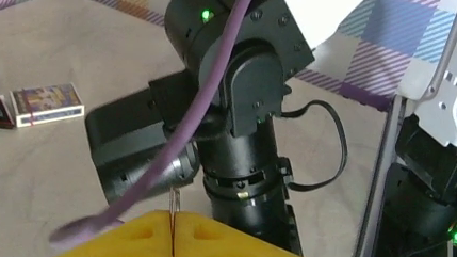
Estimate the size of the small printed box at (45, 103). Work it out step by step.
True size ≈ 8.6 cm
Endpoints: (14, 109), (79, 97)
Size in the image = √((79 − 14)² + (109 − 97)²) = 66 px
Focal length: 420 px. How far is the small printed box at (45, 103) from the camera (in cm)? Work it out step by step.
Distance from the camera = focal length × true size / size in the image = 420 × 8.6 / 66 = 54.7 cm
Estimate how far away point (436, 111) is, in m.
0.393
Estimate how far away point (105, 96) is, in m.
0.622
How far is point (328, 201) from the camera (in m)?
0.502
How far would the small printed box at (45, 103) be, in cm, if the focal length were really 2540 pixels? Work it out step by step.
Distance from the camera = focal length × true size / size in the image = 2540 × 8.6 / 66 = 331.0 cm
